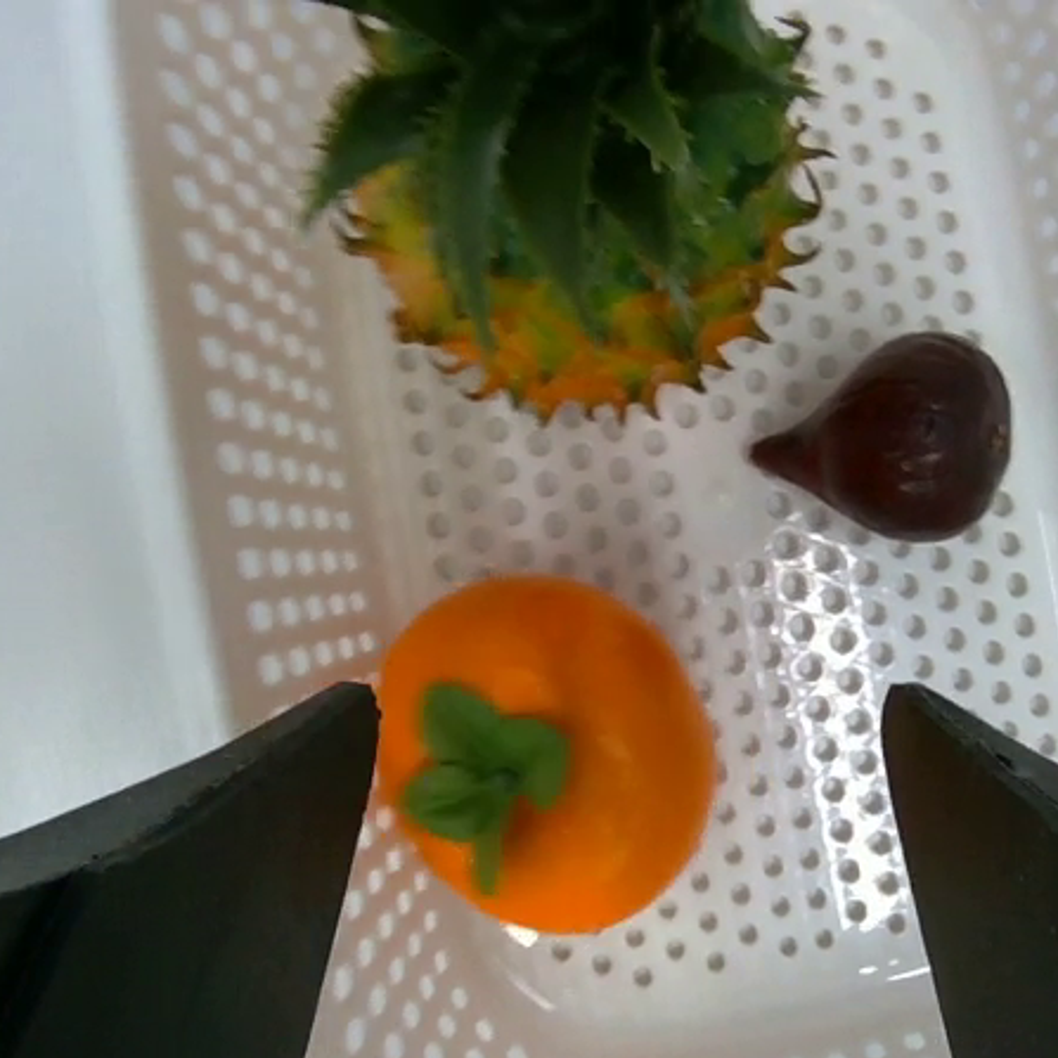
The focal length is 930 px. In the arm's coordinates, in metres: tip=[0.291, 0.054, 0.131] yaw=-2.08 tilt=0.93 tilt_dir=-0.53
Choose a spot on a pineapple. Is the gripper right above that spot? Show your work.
Pineapple: pixel (564, 176)
Where the gripper would land: (624, 682)
Gap right in the image: about -0.009 m
Gap up in the image: about 0.064 m
Image right, in the arm's axes = (cos(yaw), sin(yaw)) = (cos(-2.08), sin(-2.08)) = (-0.487, -0.873)
Image up, in the arm's axes = (-sin(yaw), cos(yaw)) = (0.873, -0.487)
Move = gap right * image right + gap up * image up = -0.009 * (-0.487, -0.873) + 0.064 * (0.873, -0.487) = (0.060, -0.023) m
New position = tip + move = (0.291, 0.054) + (0.060, -0.023) = (0.351, 0.031) m
Distance to move = sqrt(0.060^2 + (-0.023)^2) = 0.064 m
Lined up (within 0.02 m)? 0.064 >= 0.02, so no
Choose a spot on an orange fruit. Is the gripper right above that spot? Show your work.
Orange fruit: pixel (547, 734)
Where the gripper would land: (624, 682)
Gap right in the image: about -0.016 m
Gap up in the image: about -0.010 m
Image right, in the arm's axes = (cos(yaw), sin(yaw)) = (cos(-2.08), sin(-2.08)) = (-0.487, -0.873)
Image up, in the arm's axes = (-sin(yaw), cos(yaw)) = (0.873, -0.487)
Move = gap right * image right + gap up * image up = -0.016 * (-0.487, -0.873) + (-0.010) * (0.873, -0.487) = (-0.001, 0.019) m
New position = tip + move = (0.291, 0.054) + (-0.001, 0.019) = (0.290, 0.073) m
Distance to move = sqrt((-0.001)^2 + 0.019^2) = 0.019 m
Lined up (within 0.02 m)? 0.019 < 0.02, so yes
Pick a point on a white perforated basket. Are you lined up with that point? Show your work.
White perforated basket: pixel (1054, 188)
Where the gripper would land: (624, 682)
Gap right in the image: about 0.115 m
Gap up in the image: about 0.131 m
Image right, in the arm's axes = (cos(yaw), sin(yaw)) = (cos(-2.08), sin(-2.08)) = (-0.487, -0.873)
Image up, in the arm's axes = (-sin(yaw), cos(yaw)) = (0.873, -0.487)
Move = gap right * image right + gap up * image up = 0.115 * (-0.487, -0.873) + 0.131 * (0.873, -0.487) = (0.058, -0.164) m
New position = tip + move = (0.291, 0.054) + (0.058, -0.164) = (0.349, -0.110) m
Distance to move = sqrt(0.058^2 + (-0.164)^2) = 0.174 m
Lined up (within 0.02 m)? 0.174 >= 0.02, so no
